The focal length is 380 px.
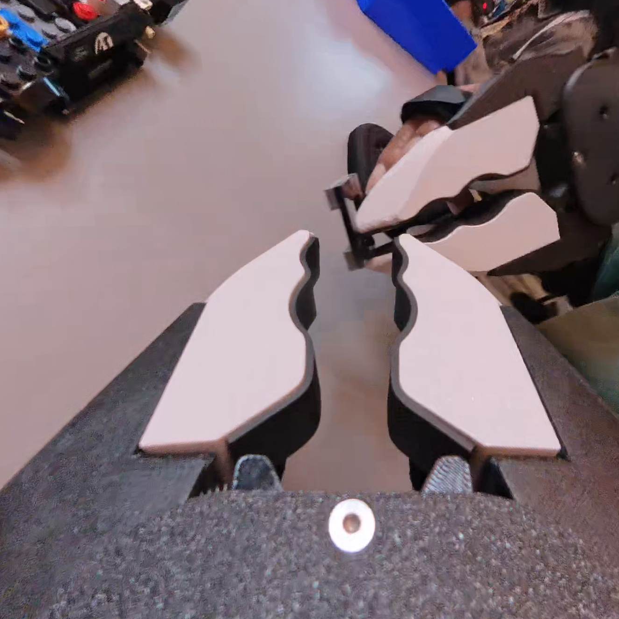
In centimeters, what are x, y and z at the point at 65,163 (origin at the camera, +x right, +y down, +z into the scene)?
(-9.5, -6.0, 15.9)

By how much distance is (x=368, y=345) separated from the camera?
23.7cm

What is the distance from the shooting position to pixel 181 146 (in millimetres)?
200

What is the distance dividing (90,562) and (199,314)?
4.9 centimetres

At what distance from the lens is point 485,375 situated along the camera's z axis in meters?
0.073

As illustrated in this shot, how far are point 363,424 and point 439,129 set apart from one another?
0.152 metres

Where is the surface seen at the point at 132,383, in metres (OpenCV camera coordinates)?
(-0.032, 0.013, 0.079)

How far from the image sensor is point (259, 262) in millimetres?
110

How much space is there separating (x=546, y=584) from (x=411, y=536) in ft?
0.053

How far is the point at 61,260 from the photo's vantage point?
14.6cm

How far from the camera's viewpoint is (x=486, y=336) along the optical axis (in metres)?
0.081

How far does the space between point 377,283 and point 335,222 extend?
0.053 metres

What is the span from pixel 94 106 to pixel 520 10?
1355mm

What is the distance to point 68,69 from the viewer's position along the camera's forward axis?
0.153 m

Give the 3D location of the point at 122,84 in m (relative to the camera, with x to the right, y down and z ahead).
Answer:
(-0.091, -0.114, 0.190)

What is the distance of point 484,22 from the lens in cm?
107.3

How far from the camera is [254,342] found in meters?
0.085
